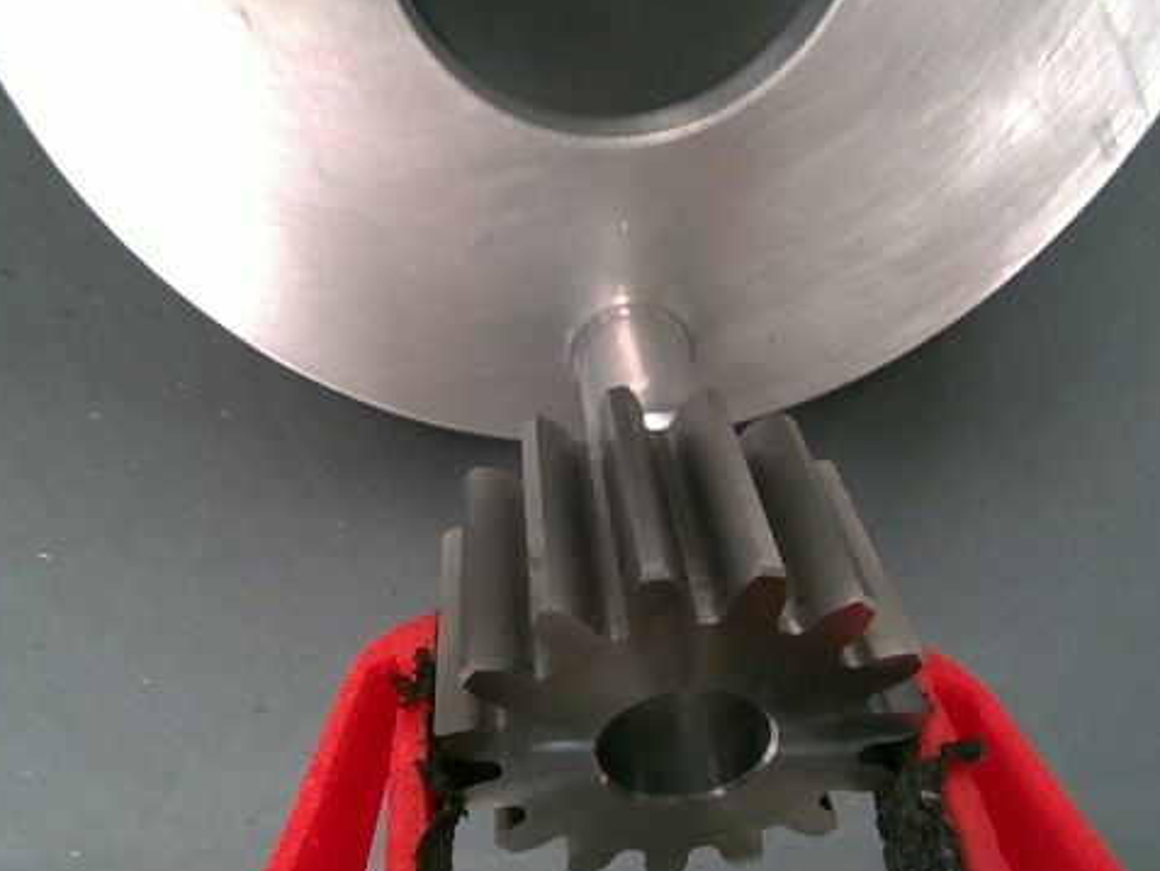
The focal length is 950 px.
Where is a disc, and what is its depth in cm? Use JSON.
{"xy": [322, 66], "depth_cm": 10.2}
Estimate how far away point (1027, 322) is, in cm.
13.5
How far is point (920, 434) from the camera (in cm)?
14.6
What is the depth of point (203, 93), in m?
0.10
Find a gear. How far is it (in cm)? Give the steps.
Location: (679, 658)
Opposite edges: (437, 719), (871, 553)
Apparent span = sqrt((871 - 437)^2 + (719 - 553)^2) = 465 px
Real span: about 3.8 cm
Distance from the camera = focal length * real span / apparent span = 950 * 3.8 / 465 = 7.8 cm
